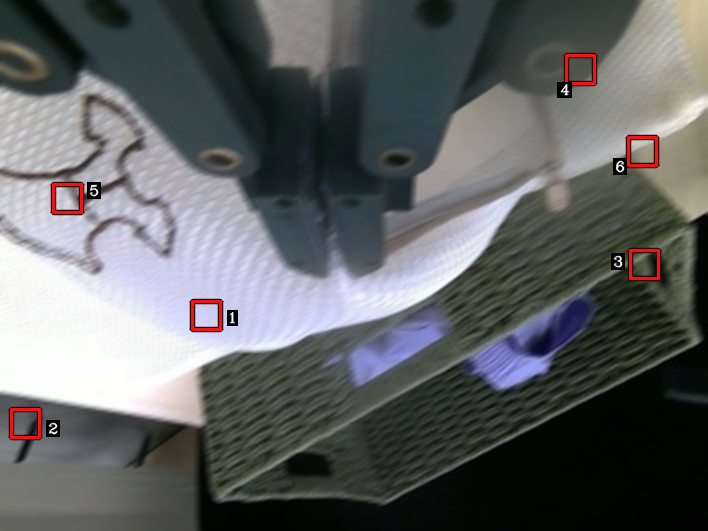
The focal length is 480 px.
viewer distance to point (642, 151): 0.387 meters
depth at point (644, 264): 0.414 meters
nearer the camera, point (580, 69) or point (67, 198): Point (580, 69)
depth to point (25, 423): 1.612 meters
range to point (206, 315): 0.178 meters
